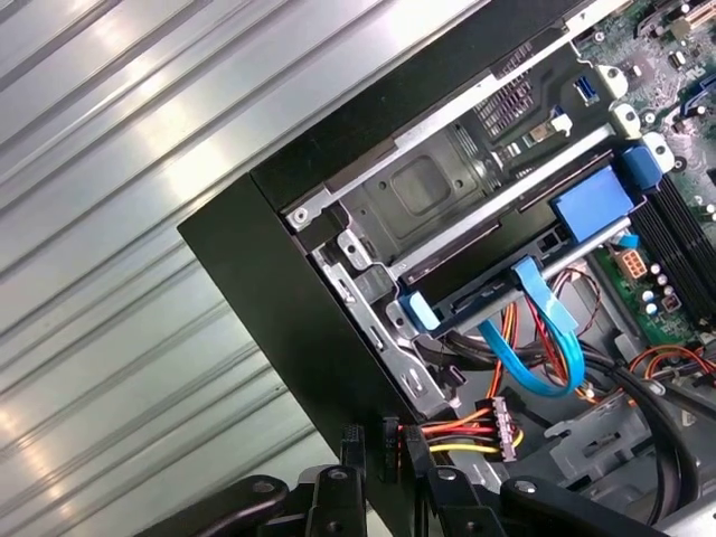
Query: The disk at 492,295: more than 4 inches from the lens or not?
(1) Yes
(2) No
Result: 1
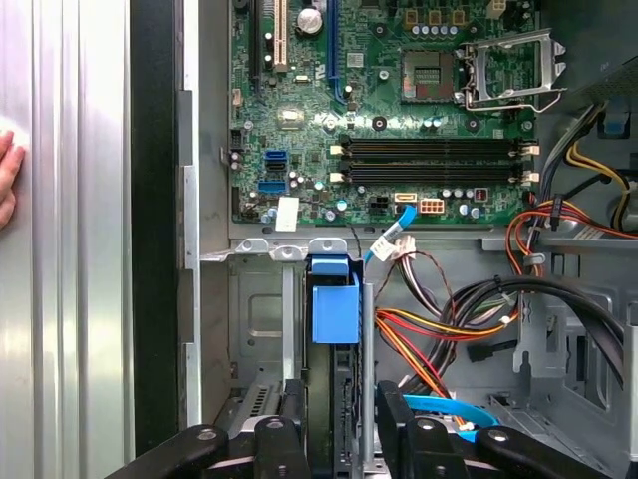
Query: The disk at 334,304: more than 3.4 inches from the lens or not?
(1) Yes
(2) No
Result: 1
